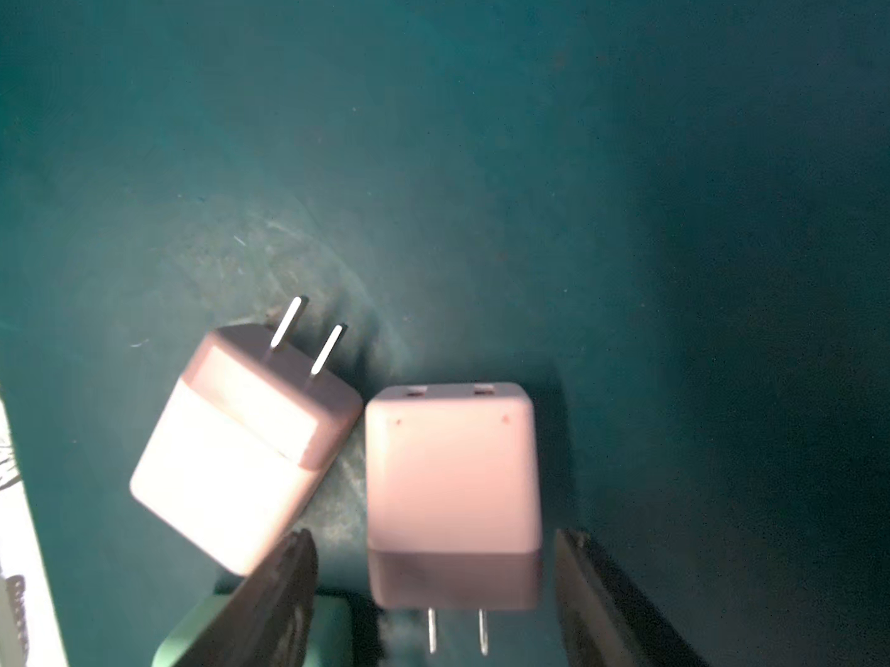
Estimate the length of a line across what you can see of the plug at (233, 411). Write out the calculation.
Real size: about 4.2 cm
Opposite edges: (179, 377), (326, 471)
Size in the image = sqrt((326 - 179)^2 + (471 - 377)^2) = 174 px
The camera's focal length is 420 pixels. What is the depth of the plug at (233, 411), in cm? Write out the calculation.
Distance = focal length * real size / size in the image = 420 * 4.2 / 174 = 10.1 cm
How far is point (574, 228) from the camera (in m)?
0.117
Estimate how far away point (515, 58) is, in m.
0.118
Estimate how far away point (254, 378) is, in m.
0.101
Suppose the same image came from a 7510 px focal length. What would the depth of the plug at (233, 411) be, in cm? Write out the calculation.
Distance = focal length * real size / size in the image = 7510 * 4.2 / 174 = 181.3 cm
